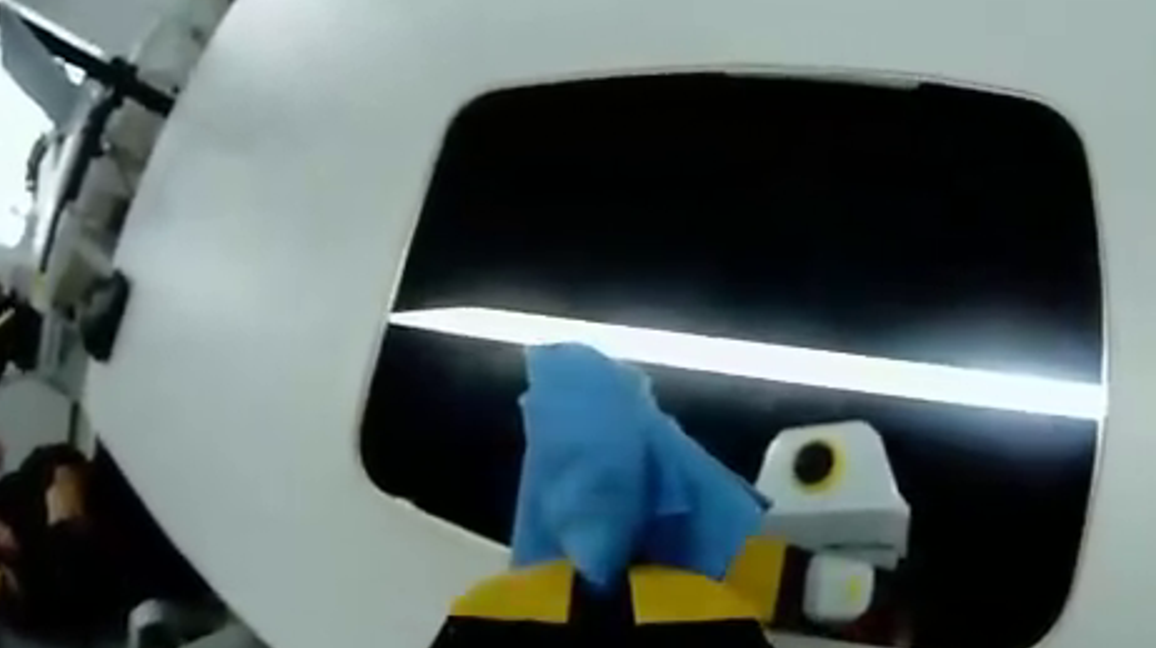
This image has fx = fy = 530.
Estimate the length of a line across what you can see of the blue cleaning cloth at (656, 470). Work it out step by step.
True span: about 4.6 cm
Opposite edges: (523, 462), (735, 475)
Span in the image = sqrt((735 - 523)^2 + (475 - 462)^2) = 212 px
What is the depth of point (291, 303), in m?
0.23
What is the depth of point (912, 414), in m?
0.11
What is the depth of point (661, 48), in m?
0.17
